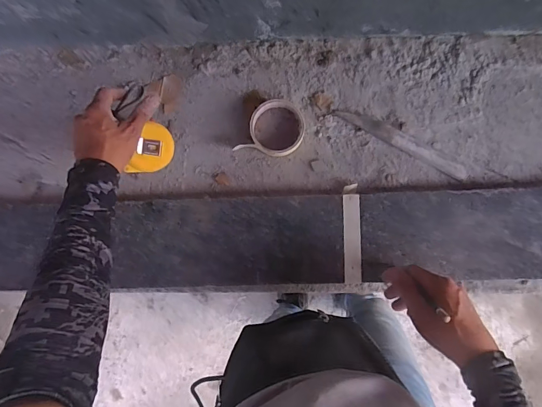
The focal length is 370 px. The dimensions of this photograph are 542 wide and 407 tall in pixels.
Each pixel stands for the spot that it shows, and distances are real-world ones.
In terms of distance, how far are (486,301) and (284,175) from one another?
47.03 inches

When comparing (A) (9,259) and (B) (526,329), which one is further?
(B) (526,329)

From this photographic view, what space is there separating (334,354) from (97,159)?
14.59 inches

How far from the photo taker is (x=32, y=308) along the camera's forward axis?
0.350 m

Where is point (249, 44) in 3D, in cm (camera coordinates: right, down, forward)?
(-3.5, -25.7, 60.6)

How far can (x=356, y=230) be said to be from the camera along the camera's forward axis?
56.5 cm

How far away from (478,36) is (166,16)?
0.487m

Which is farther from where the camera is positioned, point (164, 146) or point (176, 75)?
point (176, 75)

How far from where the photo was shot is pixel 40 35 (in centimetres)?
58.3

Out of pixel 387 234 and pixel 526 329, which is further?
pixel 526 329

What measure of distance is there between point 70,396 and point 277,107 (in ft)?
1.506

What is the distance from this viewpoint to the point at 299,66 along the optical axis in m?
0.605

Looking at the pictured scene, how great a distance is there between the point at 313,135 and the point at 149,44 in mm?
306

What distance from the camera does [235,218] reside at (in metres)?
0.569

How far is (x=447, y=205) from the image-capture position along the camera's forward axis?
0.563 m

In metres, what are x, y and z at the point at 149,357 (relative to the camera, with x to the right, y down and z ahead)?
(-0.461, 0.583, 1.416)

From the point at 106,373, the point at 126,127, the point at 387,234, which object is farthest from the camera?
the point at 106,373

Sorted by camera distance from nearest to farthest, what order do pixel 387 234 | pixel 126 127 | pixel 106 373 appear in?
pixel 126 127, pixel 387 234, pixel 106 373

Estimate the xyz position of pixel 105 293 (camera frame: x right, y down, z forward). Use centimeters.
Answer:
(-17.8, 9.7, 40.4)

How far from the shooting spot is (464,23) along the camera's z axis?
0.553 meters

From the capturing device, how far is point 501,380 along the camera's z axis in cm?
36.6

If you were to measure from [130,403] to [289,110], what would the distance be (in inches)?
52.17

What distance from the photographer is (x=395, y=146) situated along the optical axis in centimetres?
58.7
